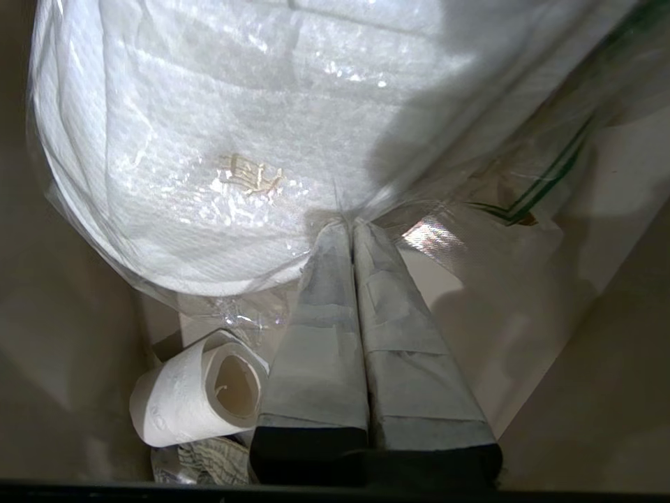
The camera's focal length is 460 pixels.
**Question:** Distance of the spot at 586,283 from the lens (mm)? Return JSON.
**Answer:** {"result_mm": 216}

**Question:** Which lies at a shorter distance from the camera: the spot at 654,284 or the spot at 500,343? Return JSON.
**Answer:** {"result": "spot at 654,284"}

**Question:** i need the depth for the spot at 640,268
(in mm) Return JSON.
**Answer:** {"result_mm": 193}

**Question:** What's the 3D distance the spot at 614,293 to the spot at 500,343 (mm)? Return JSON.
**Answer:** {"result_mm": 63}

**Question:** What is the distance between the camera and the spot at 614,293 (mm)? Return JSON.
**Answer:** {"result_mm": 208}

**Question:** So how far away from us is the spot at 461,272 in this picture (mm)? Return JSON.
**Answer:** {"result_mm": 231}

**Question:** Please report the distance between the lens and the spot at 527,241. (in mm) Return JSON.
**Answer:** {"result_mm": 211}

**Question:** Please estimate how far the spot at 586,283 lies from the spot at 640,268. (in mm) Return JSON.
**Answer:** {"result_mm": 26}

